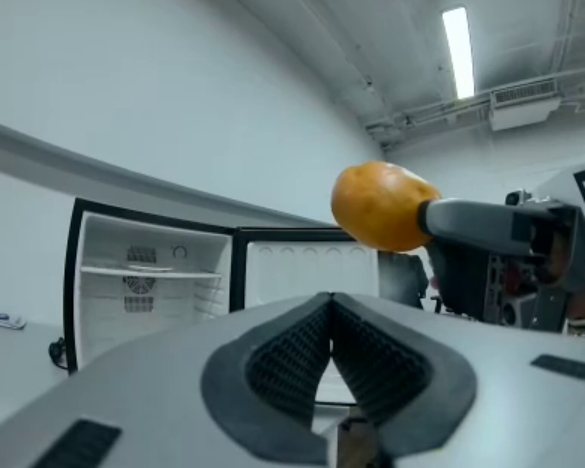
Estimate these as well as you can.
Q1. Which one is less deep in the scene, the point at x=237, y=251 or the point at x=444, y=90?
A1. the point at x=237, y=251

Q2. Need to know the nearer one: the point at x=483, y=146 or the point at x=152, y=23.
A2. The point at x=152, y=23 is the nearer one.

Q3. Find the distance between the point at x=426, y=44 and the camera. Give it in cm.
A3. The point at x=426, y=44 sits about 178.3 cm away.

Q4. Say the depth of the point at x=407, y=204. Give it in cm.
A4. Roughly 13.1 cm from the viewpoint.

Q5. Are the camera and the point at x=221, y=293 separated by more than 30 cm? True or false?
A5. True

